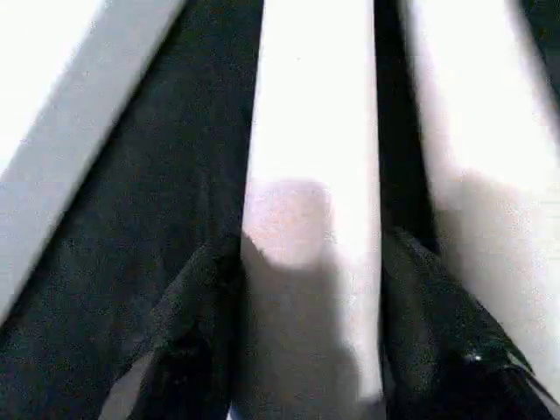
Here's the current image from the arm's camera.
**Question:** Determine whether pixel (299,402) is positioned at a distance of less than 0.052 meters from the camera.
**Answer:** No

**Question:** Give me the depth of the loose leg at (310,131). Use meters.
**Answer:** 0.093 meters

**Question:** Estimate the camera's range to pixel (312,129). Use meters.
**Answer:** 0.093 meters

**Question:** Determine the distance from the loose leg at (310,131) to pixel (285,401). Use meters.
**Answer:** 0.066 meters

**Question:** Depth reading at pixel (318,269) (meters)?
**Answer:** 0.083 meters

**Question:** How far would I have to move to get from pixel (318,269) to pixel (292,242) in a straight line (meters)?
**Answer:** 0.009 meters

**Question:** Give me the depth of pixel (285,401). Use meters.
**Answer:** 0.076 meters

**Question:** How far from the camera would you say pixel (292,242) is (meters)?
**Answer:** 0.085 meters

